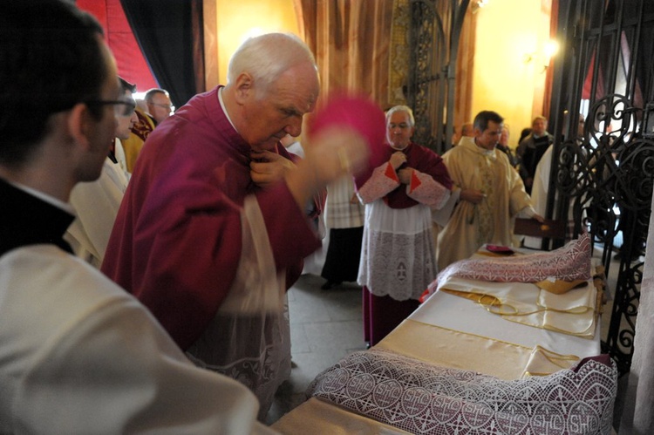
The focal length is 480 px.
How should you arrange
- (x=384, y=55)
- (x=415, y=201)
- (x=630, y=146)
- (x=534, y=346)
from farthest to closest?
(x=384, y=55) > (x=415, y=201) > (x=630, y=146) > (x=534, y=346)

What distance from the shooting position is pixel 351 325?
415 centimetres

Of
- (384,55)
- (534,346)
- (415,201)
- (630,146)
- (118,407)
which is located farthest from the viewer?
(384,55)

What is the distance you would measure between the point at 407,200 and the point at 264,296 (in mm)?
2383

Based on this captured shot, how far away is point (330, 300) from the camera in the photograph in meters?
4.78

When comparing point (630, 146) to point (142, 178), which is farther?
point (630, 146)

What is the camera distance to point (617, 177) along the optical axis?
8.40 ft

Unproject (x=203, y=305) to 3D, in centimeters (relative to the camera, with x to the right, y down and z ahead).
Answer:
(-30, 22, 117)

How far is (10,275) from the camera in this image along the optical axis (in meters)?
0.58

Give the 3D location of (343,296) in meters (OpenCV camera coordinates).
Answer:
(0.16, 0.81, 4.88)

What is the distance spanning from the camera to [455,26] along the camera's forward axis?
15.1ft

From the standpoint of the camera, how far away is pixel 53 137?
0.65 meters

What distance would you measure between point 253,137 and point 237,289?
0.46 meters

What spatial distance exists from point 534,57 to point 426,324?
742 centimetres

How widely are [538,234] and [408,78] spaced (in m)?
3.30

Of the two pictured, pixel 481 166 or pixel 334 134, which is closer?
pixel 334 134

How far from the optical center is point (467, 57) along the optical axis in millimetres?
7086

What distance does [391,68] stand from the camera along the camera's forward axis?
5820 millimetres

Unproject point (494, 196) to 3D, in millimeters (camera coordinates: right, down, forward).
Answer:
(1380, -172, 3939)

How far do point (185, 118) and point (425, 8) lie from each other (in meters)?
4.61

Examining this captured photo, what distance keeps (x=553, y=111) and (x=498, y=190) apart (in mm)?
4516

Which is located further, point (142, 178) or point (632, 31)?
point (632, 31)

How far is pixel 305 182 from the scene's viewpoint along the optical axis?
1.18 metres
